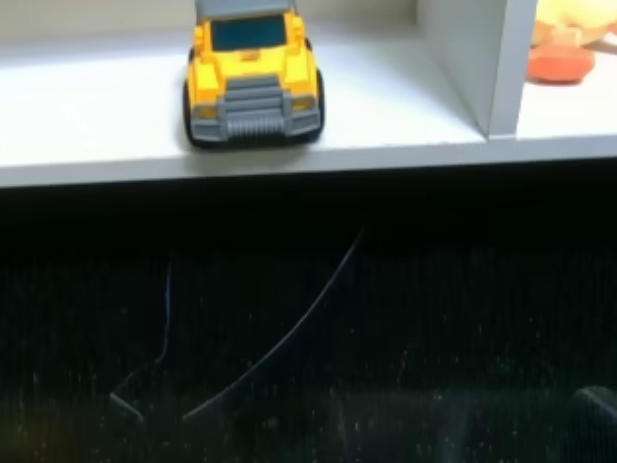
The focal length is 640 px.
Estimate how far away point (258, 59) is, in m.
0.27
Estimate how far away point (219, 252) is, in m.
0.39
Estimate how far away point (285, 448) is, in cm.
26.8
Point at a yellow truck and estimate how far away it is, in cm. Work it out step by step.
Pixel: (252, 93)
Edge pixels: (189, 55), (311, 47)
Apparent size = sqrt((311 - 189)**2 + (55 - 47)**2) = 122 px
Physical size ~ 5.3 cm
Distance = focal length * physical size / apparent size = 640 * 5.3 / 122 = 27.8 cm
